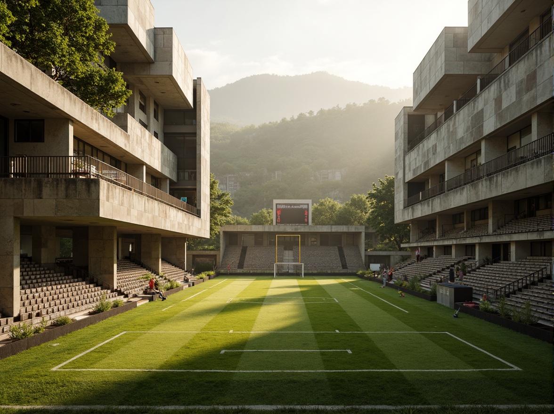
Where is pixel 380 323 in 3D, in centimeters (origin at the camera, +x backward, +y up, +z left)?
(-2127, -618, -551)

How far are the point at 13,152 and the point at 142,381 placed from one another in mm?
17192

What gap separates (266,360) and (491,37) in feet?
104

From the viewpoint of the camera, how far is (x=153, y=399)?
420 inches

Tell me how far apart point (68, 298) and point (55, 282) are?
1.85 metres

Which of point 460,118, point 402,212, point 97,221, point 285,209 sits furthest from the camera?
point 285,209

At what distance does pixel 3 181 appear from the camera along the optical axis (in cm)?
1919

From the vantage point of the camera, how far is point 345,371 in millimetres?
12977

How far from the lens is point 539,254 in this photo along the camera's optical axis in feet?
92.0

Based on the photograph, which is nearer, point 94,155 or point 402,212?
point 94,155

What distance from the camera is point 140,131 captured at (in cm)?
3441

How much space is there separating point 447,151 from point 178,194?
31099mm

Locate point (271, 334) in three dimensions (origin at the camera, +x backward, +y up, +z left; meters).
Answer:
(-18.34, -5.85, 0.25)

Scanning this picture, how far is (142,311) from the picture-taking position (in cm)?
2517

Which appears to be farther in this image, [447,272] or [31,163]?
[447,272]

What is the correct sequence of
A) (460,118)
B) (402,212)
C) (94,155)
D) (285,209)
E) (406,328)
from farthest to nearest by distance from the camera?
1. (285,209)
2. (402,212)
3. (460,118)
4. (94,155)
5. (406,328)

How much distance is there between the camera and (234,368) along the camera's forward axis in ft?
43.5

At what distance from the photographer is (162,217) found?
33.1 metres

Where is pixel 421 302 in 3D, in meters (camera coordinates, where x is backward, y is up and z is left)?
(-29.83, -7.09, -10.74)

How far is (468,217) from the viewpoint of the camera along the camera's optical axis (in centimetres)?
4097

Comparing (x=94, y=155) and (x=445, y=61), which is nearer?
(x=94, y=155)

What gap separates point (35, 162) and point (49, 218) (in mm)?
3889

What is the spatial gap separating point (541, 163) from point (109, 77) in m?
27.0
